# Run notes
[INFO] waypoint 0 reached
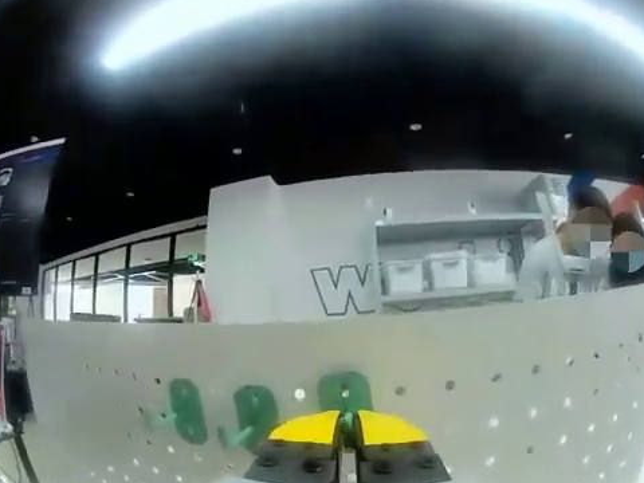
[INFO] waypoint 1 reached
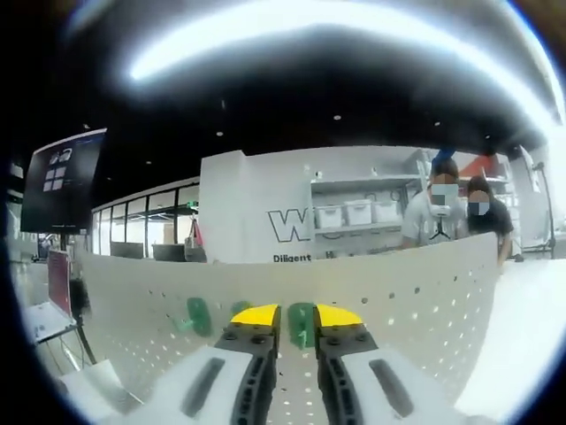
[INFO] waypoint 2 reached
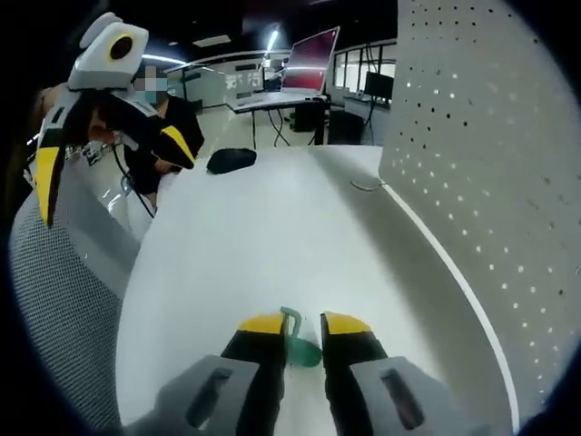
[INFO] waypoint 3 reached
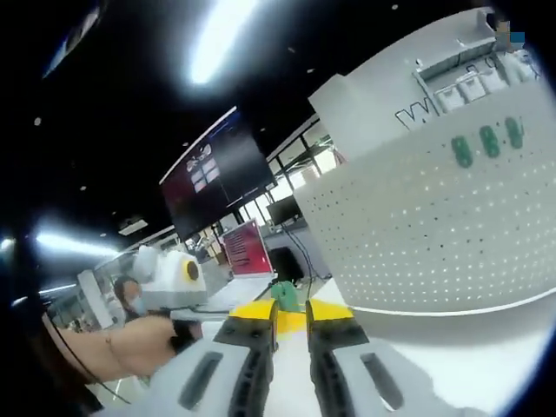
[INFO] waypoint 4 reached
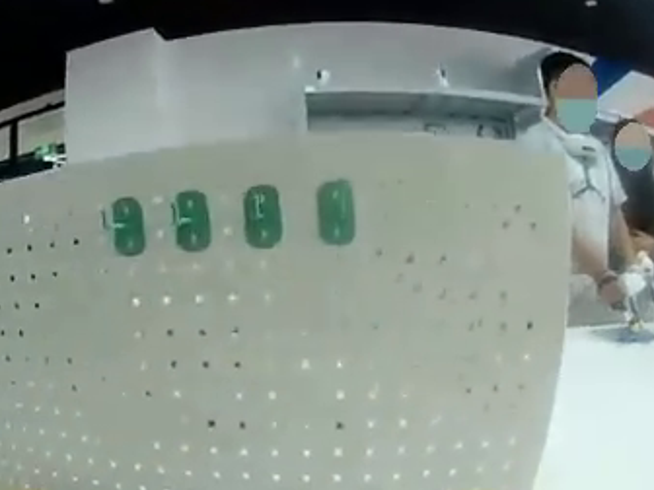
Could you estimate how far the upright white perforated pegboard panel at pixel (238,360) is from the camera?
0.29 m or so.
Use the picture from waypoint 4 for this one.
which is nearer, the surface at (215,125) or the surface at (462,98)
It's the surface at (462,98).
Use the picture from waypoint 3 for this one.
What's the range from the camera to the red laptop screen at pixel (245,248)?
The camera is 0.80 m from the red laptop screen at pixel (245,248).
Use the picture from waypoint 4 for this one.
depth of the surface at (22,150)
3.21 m.
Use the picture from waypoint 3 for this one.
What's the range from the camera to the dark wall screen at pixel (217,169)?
Close to 0.66 m.
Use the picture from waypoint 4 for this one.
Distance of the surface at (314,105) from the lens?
Roughly 2.33 m.
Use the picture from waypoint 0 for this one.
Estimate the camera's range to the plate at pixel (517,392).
It's about 0.11 m away.
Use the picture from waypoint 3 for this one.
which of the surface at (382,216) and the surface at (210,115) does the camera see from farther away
The surface at (210,115) is further away.
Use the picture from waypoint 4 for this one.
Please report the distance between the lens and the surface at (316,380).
The depth is 0.30 m.
